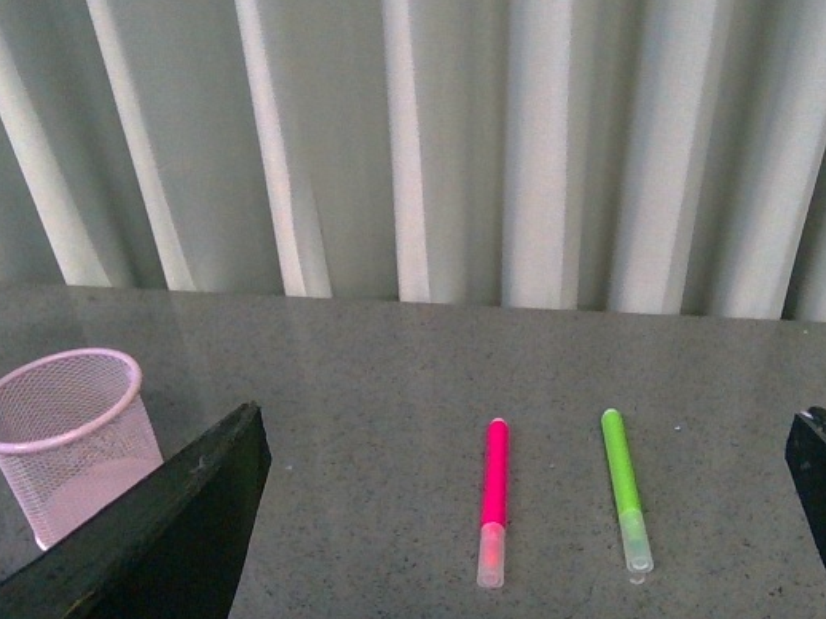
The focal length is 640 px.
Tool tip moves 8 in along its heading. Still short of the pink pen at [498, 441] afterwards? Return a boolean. true
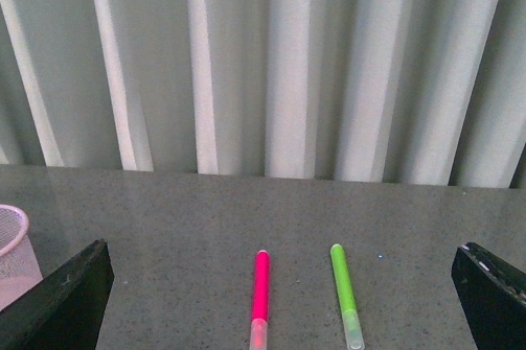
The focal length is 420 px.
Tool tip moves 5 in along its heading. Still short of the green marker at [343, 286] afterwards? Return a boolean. true
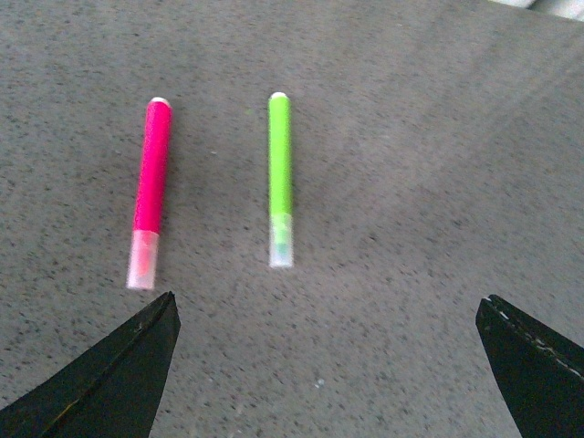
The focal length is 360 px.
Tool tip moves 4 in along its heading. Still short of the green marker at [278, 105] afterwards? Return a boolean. true
